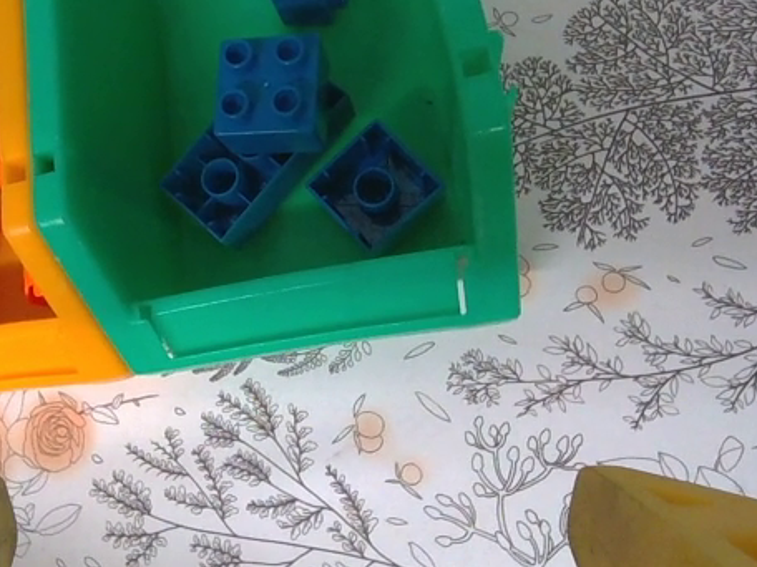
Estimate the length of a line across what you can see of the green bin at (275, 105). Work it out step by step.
Real size ≈ 12.3 cm
Opposite edges: (31, 117), (508, 95)
Size in the image = sqrt((508 - 31)^2 + (117 - 95)^2) = 478 px
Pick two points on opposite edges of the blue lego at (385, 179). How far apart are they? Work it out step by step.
Real size ≈ 3.1 cm
Opposite edges: (341, 222), (410, 156)
Size in the image = sqrt((410 - 341)^2 + (222 - 156)^2) = 95 px
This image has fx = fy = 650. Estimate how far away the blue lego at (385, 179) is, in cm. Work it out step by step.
Distance = focal length * real size / size in the image = 650 * 3.1 / 95 = 21.2 cm
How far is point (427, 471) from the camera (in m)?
0.210
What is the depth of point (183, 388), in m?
0.236
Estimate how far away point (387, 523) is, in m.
0.210
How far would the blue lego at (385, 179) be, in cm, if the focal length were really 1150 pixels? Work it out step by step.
Distance = focal length * real size / size in the image = 1150 * 3.1 / 95 = 37.5 cm
